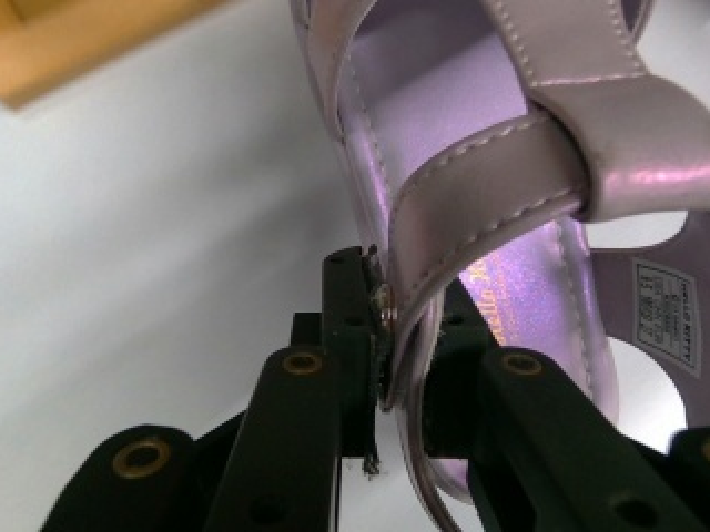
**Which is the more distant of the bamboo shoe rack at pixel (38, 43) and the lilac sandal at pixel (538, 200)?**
the bamboo shoe rack

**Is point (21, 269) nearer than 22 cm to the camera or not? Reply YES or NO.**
YES

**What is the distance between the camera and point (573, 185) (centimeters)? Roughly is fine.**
6 cm

